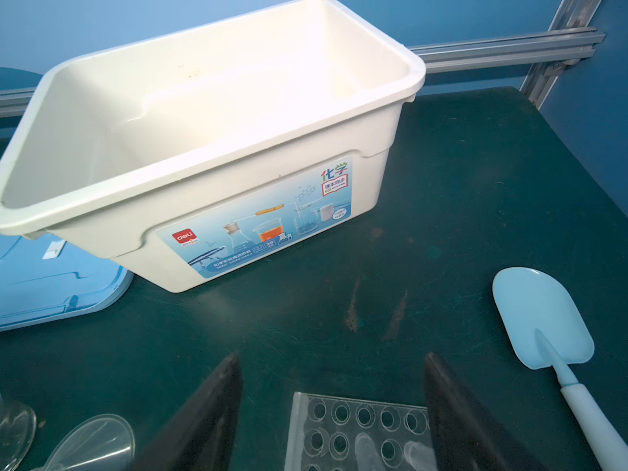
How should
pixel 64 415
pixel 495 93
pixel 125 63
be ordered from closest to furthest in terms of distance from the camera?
pixel 64 415, pixel 125 63, pixel 495 93

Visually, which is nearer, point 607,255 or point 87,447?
point 87,447

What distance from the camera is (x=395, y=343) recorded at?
26.4 centimetres

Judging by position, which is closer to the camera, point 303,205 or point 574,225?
point 303,205

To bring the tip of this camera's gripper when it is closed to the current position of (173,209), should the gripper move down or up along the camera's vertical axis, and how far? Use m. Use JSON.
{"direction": "up", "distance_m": 0.063}

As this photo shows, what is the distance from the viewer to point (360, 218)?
34.3 centimetres

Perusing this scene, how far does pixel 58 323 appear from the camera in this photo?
0.320 m

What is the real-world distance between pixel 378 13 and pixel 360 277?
1.216ft

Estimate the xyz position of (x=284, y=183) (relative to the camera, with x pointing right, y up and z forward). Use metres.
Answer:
(-0.026, 0.044, 0.235)

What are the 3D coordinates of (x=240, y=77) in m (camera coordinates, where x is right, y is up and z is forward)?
(-0.098, 0.198, 0.344)

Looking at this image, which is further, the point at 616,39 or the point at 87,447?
the point at 616,39

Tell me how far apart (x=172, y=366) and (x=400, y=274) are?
0.826 ft

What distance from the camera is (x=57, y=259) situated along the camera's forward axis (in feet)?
1.187

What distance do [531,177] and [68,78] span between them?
57.0 centimetres

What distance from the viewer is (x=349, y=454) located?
0.203 m

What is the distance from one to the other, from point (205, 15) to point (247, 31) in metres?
0.130

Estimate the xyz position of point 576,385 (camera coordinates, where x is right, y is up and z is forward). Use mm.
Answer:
(217, -116, 217)

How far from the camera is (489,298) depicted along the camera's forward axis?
27.3 centimetres

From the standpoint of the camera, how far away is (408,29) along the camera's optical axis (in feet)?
1.281

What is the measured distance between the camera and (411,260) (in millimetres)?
305

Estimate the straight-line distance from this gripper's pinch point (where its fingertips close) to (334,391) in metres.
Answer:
0.177

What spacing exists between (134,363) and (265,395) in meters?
0.141

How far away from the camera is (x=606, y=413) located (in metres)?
0.216

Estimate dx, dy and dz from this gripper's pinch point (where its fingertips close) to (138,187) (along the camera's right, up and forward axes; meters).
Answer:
(-0.115, 0.073, 0.074)

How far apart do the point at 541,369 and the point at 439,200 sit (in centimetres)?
19.3

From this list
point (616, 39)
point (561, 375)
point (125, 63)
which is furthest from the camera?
point (616, 39)

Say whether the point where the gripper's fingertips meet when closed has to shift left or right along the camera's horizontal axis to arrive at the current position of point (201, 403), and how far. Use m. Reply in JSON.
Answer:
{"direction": "left", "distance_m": 0.033}
